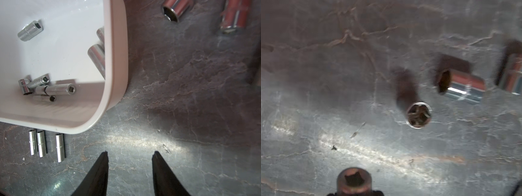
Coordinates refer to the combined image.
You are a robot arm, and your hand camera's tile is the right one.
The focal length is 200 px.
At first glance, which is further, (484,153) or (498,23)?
(484,153)

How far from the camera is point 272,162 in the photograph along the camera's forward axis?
0.153 m

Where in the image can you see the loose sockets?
[461, 87]

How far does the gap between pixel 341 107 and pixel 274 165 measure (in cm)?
7.2

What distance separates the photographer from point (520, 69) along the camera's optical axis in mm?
158

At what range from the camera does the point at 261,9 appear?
0.408 ft

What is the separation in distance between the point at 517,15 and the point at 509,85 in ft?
0.156

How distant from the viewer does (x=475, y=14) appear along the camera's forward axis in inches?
6.16

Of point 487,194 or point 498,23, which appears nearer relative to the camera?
point 498,23

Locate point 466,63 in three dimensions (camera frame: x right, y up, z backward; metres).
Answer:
(0.054, 0.024, -0.164)

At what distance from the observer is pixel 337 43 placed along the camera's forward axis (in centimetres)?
14.1

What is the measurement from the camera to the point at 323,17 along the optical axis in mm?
135

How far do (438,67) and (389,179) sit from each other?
95mm

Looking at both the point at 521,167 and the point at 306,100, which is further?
the point at 521,167

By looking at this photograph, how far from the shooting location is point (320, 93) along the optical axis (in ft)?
0.482

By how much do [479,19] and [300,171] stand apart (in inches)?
6.91

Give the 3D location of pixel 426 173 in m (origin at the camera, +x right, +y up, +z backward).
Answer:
(0.027, -0.059, -0.182)

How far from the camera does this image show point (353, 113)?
156 millimetres
